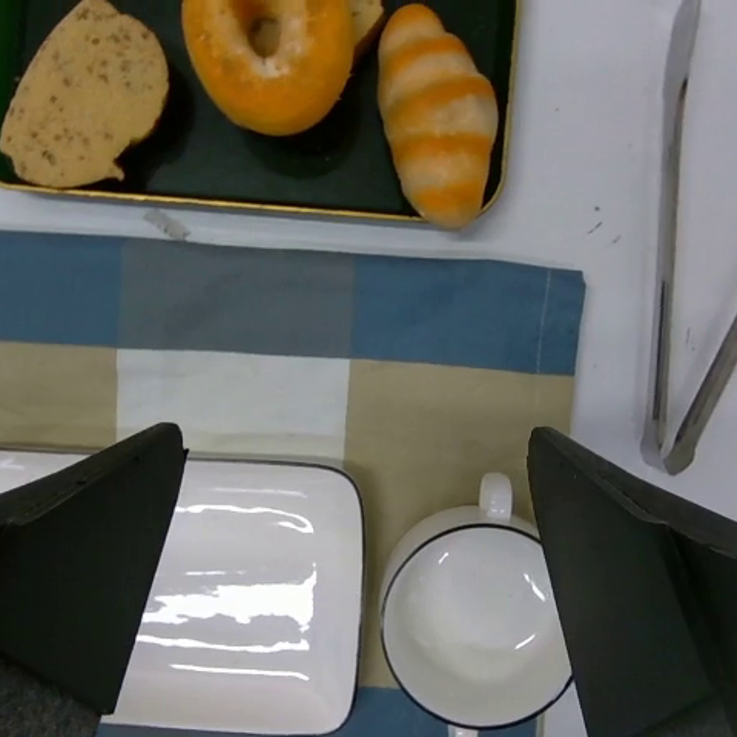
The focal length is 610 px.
If a gradient fades the image to black at its bottom edge, which of the striped oblong roll or the cup would be dimmed more? Format: JSON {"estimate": "the cup"}
Cropping in from just one edge, from which edge, bottom or top, would the cup survive longer than the striped oblong roll? Format: JSON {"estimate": "top"}
Seen from the camera, would moving rightward make the gripper's sideways miss of the cup worse? Format: JSON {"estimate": "no"}
